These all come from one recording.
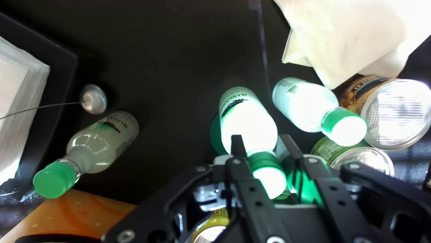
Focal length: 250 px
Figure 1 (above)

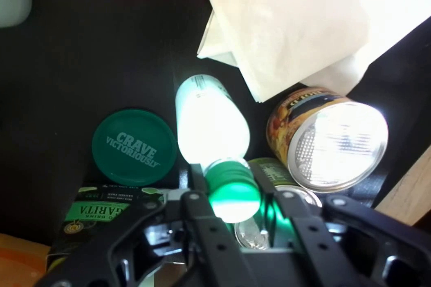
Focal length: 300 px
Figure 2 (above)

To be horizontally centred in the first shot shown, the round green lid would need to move right.
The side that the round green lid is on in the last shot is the left.
